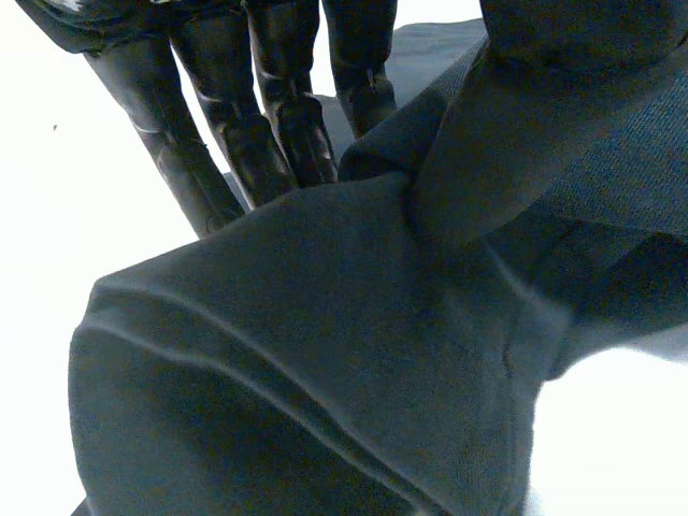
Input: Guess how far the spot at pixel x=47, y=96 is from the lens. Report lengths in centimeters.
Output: 44.7 cm
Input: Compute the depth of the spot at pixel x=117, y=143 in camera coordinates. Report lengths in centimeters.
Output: 49.2 cm
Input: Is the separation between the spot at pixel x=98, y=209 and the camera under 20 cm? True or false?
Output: false
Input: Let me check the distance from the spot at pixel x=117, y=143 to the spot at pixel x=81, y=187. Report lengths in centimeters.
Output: 6.6 cm
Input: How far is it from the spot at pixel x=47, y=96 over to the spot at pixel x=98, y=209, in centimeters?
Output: 12.8 cm
